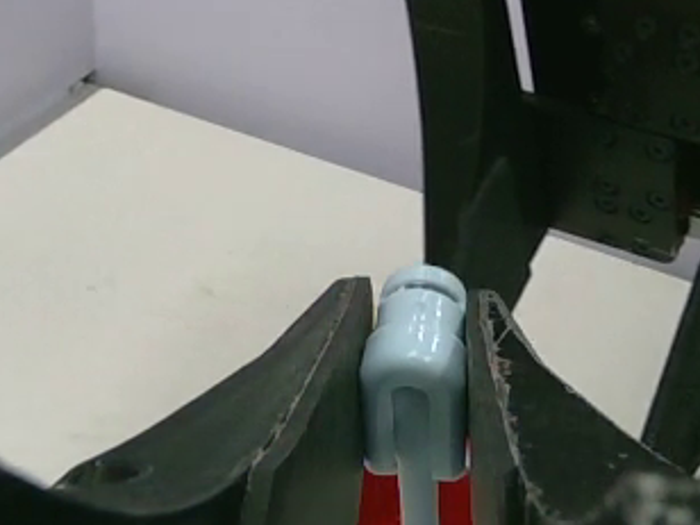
Question: Could you check which is nearer to the camera, the spot at x=635, y=228 or the spot at x=51, y=176?
Answer: The spot at x=635, y=228.

Question: Could you check which is nearer to the camera, the spot at x=632, y=192 or the spot at x=678, y=10?
Answer: The spot at x=678, y=10.

Question: Give me the range from the camera to the spot at x=369, y=3. Roughly is fine.
Answer: 847 millimeters.

Question: The spot at x=557, y=326: less than 400 millimeters from camera? Return a boolean.
Answer: False

Question: Quick one: depth of the spot at x=139, y=198? Roughly is fine.
Answer: 834 millimeters.

Question: So how far is the spot at x=632, y=192 from the spot at x=635, y=228? Roughly is fine.
Answer: 14 millimeters.

